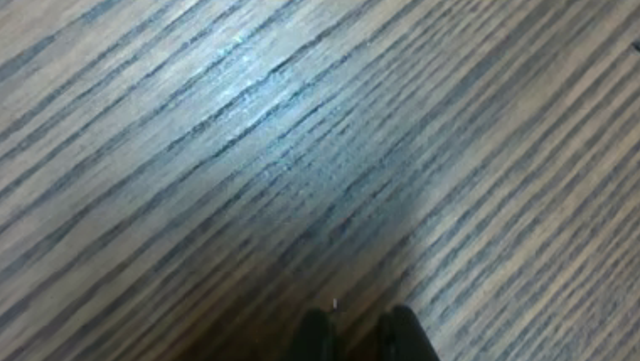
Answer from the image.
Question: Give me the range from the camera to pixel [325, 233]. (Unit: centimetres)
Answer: 10.2 cm

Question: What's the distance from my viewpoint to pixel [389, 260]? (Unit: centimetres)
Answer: 10.3 cm

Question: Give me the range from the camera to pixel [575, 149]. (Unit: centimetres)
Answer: 10.8 cm

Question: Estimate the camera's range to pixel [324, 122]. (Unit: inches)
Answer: 4.1 in

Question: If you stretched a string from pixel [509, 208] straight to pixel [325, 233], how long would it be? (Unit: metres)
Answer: 0.036 m

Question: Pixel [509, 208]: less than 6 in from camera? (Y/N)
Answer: Y

